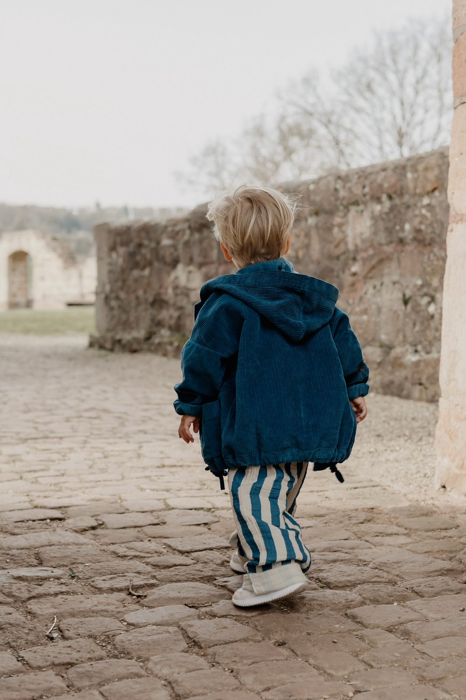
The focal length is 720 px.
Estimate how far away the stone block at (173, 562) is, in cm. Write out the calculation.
Edge pixels: (148, 563), (190, 558)
Real span ≈ 15.4 cm
Span in the image = √((190 − 148)² + (563 − 558)²) = 42 px
Depth = focal length × real span / span in the image = 720 × 15.4 / 42 = 264.0 cm
